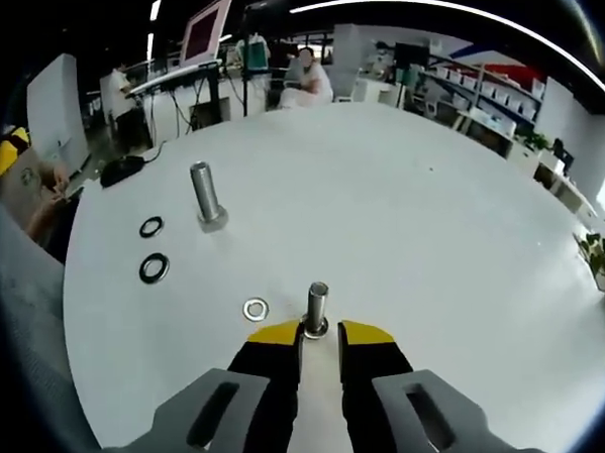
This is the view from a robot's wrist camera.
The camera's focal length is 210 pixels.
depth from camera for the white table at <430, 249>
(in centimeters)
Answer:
19.2 centimeters
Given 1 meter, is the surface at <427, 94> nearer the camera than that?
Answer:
no
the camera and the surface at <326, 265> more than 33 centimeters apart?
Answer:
no
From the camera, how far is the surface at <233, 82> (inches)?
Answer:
65.5 inches
